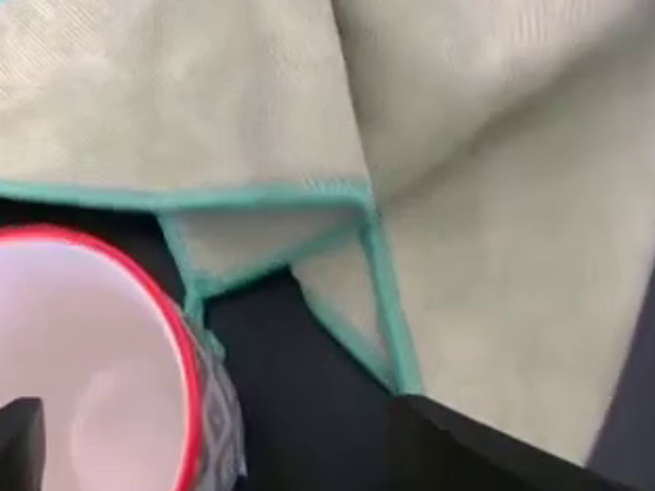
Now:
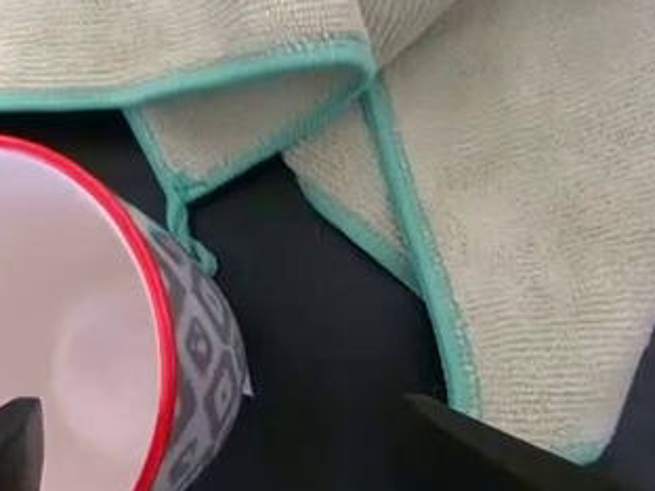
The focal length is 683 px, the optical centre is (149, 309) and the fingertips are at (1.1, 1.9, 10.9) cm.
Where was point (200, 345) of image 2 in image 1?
[216, 417]
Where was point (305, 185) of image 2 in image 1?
[307, 294]
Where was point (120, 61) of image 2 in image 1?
[160, 174]
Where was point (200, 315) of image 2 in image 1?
[218, 393]
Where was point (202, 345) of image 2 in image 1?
[217, 417]
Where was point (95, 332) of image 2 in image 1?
[115, 400]
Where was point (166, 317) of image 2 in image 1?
[197, 392]
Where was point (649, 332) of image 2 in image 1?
[591, 445]
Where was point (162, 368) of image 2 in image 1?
[191, 432]
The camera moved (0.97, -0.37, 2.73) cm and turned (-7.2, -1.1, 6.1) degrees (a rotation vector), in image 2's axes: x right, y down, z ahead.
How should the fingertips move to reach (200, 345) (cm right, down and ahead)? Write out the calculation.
In image 1: (216, 417)
Lens distortion: small
With the camera's turn undone = (216, 417) rotated by (7.2, 1.1, -6.1) degrees = (235, 322)
Shift in x = 235 - 200 = 35 px
Pixels from centre = 235 - 149 = 86 px
Depth = (focal length · move right - pixels from centre · move ahead) / shift = (683 · 0.97 - 86 · 2.73) / 35 = (662.51 - 234.78) / 35 = 427.73 / 35 = 12.2 cm
Right of the camera = (x - centre x) · depth / focal length = (200 - 149) · 12.2 / 683 = 0.9 cm
Down from the camera = (y - centre y) · depth / focal length = (345 - 309) · 12.2 / 683 = 0.6 cm
From the fingertips = (right, down, depth) - fingertips = (0.9, 0.6, 12.2) - (1.1, 1.9, 10.9) = (-0.2, -1.3, 1.3) cm
Between the fingers? no
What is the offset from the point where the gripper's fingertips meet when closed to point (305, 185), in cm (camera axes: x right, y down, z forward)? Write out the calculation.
In image 1: (307, 294)
Lens distortion: small, but there's too little parallax to triangulate reliably
Estimated depth ≈ 19.7 cm
Right of the camera = (x - centre x) · depth / focal length = (305 - 149) · 19.7 / 683 = 4.5 cm
Down from the camera = (y - centre y) · depth / focal length = (185 - 309) · 19.7 / 683 = -3.6 cm
From the fingertips = (right, down, depth) - fingertips = (4.5, -3.6, 19.7) - (1.1, 1.9, 10.9) = (3.4, -5.5, 8.8) cm
Between the fingers? no
